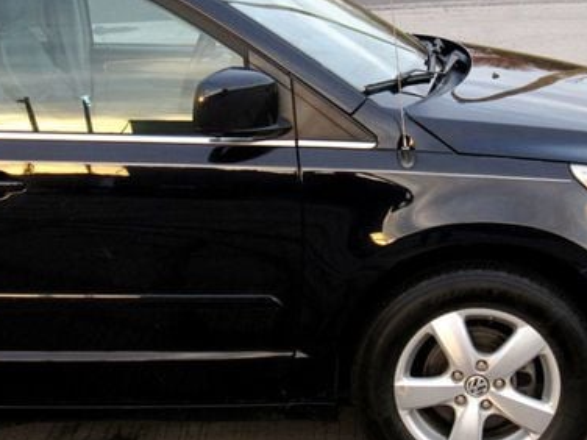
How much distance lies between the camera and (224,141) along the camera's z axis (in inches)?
157

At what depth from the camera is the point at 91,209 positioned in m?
3.98

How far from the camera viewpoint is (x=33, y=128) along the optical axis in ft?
13.4

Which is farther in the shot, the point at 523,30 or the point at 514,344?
the point at 523,30

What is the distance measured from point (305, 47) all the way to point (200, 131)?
0.46m

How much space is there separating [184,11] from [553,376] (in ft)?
4.97

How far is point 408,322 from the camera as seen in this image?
3.91 m

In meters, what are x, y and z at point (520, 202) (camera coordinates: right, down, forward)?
(0.64, -0.05, 3.90)

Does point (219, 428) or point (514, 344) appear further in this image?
point (219, 428)

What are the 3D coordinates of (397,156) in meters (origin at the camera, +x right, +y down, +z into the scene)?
(0.30, -0.18, 3.95)

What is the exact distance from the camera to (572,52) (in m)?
11.7

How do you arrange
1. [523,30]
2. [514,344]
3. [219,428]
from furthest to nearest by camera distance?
[523,30] > [219,428] > [514,344]

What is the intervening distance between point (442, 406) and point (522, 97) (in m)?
1.03

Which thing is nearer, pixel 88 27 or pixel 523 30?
pixel 88 27

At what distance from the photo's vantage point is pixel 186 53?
410 centimetres

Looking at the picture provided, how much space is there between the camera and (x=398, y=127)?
4.00 meters

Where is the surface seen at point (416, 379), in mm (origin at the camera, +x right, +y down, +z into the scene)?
(354, 462, 3987)

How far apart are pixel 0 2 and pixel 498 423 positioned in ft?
6.36

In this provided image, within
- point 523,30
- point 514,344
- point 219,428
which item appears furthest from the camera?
point 523,30

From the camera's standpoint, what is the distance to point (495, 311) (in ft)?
12.9

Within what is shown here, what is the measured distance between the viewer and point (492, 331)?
3.98 meters

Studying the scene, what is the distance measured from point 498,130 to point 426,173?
10.6 inches

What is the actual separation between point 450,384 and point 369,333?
0.28 meters
